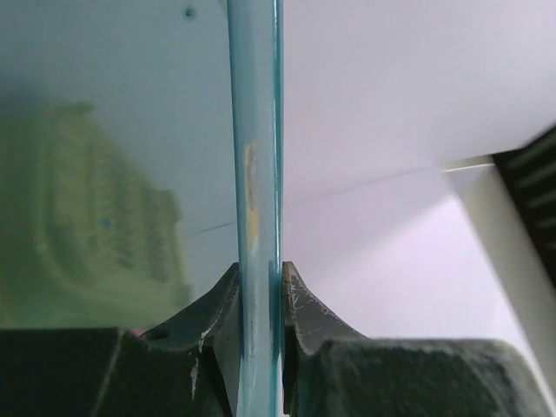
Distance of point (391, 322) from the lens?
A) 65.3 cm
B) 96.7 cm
B
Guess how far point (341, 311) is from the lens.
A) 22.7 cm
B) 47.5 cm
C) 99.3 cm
C
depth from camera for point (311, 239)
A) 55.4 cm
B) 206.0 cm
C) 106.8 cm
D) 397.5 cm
C
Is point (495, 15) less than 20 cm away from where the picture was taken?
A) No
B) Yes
A
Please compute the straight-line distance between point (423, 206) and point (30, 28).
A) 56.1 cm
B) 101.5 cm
B
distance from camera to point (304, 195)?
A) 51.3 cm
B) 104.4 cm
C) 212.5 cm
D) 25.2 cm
B
